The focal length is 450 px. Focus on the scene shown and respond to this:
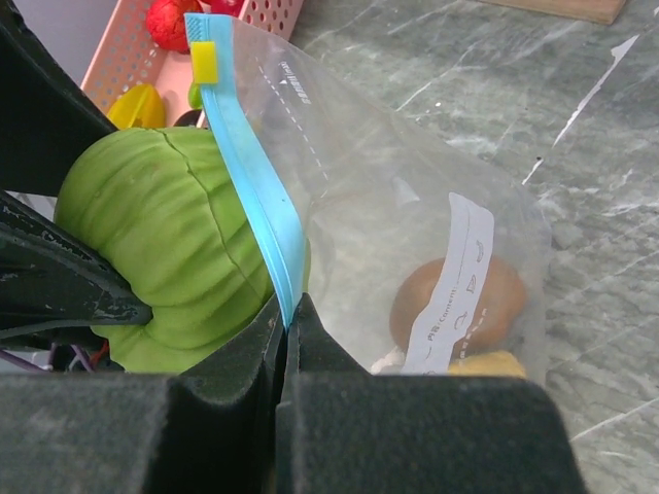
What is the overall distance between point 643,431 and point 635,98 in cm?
22.6

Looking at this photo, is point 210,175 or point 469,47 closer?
point 210,175

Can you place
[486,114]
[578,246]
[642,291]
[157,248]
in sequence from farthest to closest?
1. [486,114]
2. [578,246]
3. [642,291]
4. [157,248]

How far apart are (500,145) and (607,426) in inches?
8.24

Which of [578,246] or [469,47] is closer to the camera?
[578,246]

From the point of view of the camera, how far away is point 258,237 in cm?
12.2

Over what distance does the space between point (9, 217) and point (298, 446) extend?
116mm

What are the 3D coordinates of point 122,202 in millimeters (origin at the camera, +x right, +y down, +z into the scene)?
(-61, -13, 128)

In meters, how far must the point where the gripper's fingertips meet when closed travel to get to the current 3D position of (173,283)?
0.039

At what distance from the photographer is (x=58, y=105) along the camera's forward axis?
0.492 feet

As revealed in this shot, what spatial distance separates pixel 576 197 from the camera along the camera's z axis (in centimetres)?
32.6

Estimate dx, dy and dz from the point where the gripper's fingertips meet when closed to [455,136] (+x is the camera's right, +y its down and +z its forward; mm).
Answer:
(117, -110, 228)

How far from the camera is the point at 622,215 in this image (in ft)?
1.019

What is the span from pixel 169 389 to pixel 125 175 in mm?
113

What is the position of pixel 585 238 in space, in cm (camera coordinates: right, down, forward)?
(17.7, -0.6, 31.6)

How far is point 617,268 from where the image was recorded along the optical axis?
303 millimetres

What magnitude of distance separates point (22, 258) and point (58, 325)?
0.096 ft

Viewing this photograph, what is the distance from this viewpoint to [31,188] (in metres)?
0.169

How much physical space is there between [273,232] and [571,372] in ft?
0.857

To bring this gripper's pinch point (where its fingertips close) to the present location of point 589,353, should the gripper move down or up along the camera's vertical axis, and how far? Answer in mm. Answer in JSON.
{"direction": "down", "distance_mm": 51}

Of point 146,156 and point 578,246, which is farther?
point 578,246

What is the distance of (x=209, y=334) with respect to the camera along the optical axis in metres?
0.137

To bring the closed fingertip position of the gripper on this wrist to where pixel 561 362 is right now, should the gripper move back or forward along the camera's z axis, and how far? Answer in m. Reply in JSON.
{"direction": "forward", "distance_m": 0.152}

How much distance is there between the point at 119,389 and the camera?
3.2cm

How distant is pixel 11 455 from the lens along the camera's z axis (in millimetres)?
29

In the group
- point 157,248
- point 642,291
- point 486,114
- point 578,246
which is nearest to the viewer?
point 157,248

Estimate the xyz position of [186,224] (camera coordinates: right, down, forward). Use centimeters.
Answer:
(-4.2, -0.6, 12.8)
